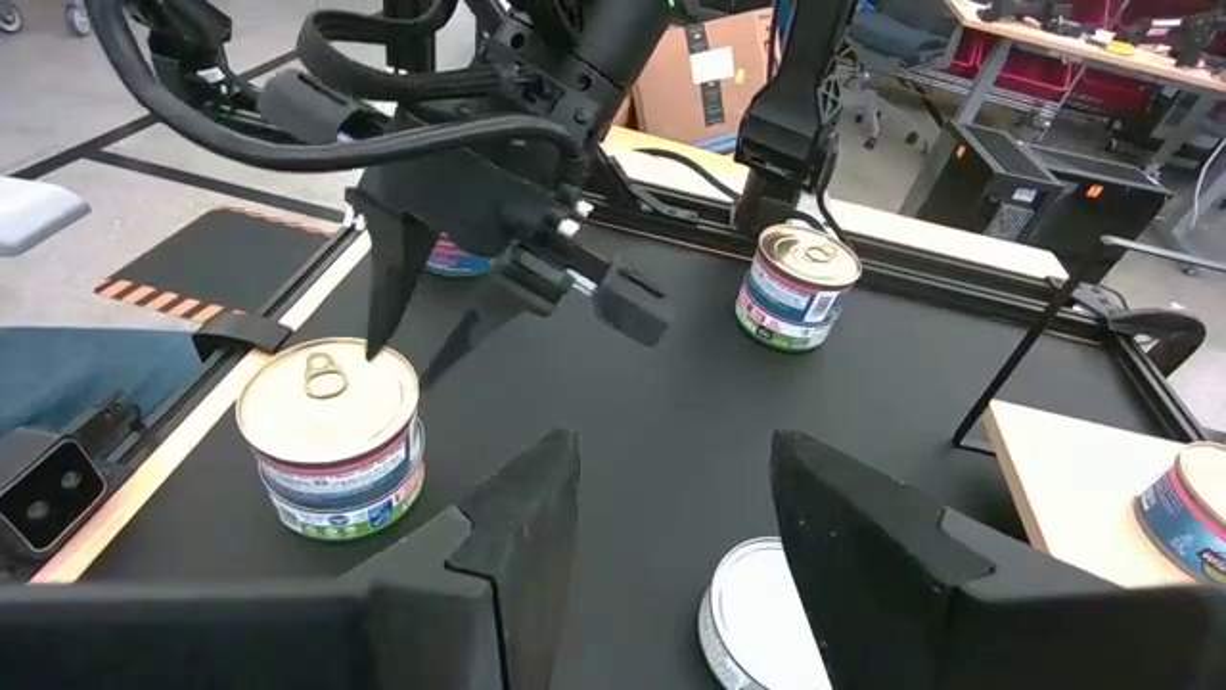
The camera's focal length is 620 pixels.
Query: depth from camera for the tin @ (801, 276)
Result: 47.7 centimeters
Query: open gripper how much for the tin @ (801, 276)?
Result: 7.9 centimeters
